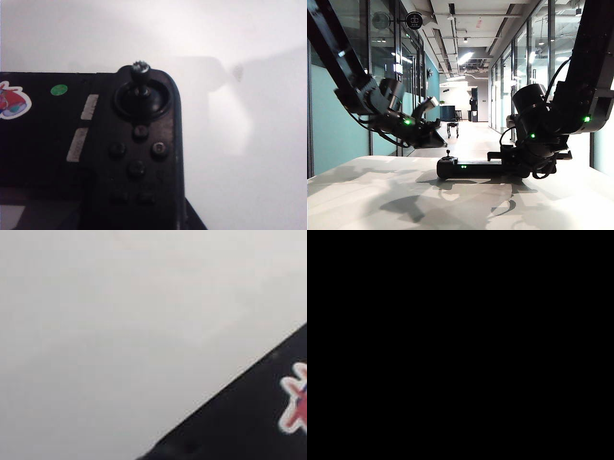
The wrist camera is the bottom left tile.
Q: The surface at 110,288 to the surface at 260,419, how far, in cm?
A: About 9 cm apart.
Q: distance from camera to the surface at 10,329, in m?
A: The surface at 10,329 sits about 0.20 m away.
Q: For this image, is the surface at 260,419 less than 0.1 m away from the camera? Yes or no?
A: No
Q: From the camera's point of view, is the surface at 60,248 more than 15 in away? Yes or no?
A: No
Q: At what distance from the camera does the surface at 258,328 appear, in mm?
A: Somewhere near 226 mm.
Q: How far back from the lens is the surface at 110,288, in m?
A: I'd estimate 0.22 m.
